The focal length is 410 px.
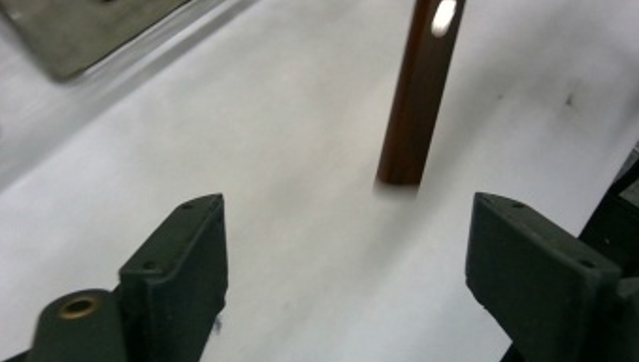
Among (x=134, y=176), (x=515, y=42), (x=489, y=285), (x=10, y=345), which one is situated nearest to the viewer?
(x=489, y=285)

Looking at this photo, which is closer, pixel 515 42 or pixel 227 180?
pixel 227 180

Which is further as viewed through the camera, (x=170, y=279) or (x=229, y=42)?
(x=229, y=42)

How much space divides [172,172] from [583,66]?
0.852ft

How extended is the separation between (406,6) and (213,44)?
0.123m

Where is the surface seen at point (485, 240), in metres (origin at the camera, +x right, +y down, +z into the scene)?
(0.038, 0.014, 0.093)

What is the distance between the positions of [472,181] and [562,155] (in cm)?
6.2

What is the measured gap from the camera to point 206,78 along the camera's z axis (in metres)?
0.221

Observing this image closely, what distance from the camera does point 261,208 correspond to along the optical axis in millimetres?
196

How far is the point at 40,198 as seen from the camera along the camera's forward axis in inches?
7.21

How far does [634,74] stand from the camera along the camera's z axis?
26.9 centimetres

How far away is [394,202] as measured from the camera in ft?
0.682

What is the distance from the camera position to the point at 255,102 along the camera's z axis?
219 millimetres

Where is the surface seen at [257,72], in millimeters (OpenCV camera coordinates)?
(-34, -60, 227)

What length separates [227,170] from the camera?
0.201m

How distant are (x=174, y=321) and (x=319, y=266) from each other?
126mm

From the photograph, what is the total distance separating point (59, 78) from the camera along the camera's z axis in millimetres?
207

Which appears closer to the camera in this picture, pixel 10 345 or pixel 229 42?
pixel 10 345

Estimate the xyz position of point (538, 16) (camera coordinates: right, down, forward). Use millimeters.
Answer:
(147, -111, 277)

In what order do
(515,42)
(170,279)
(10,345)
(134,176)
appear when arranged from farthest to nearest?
(515,42) → (134,176) → (10,345) → (170,279)

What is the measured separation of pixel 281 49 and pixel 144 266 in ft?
0.622

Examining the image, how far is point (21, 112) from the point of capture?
0.650 ft

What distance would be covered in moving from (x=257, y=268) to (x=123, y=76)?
123mm
